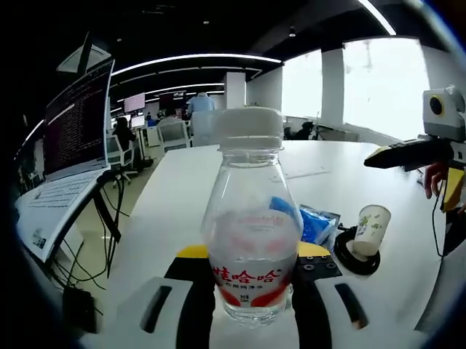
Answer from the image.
Input: From the camera's view, the white cap at 250,127 is on which side of the paper cup: left or right?
Output: left
Input: Taking image rows numbered from the bottom, is the row of the paper cup minus the row of the white strip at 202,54 negative or positive?
Output: negative
Input: Would the centre of the photo get closer to the paper cup if the paper cup were nudged slightly rightward?
Output: no
